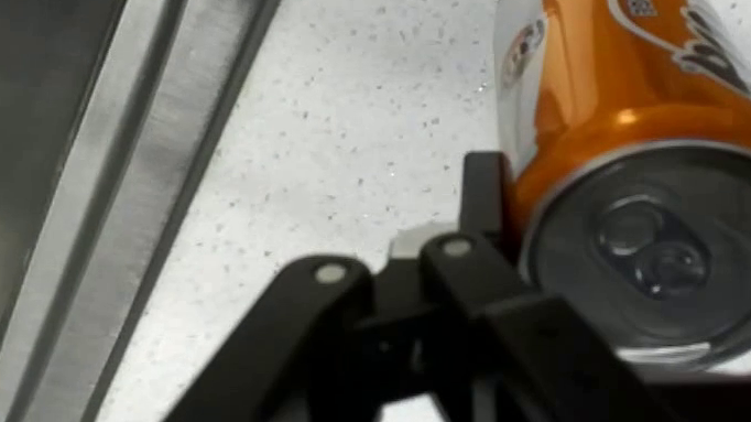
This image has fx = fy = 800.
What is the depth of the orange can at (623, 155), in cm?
14.3
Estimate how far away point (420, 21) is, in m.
0.305
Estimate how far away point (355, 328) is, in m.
0.111
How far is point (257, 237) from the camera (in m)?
0.341
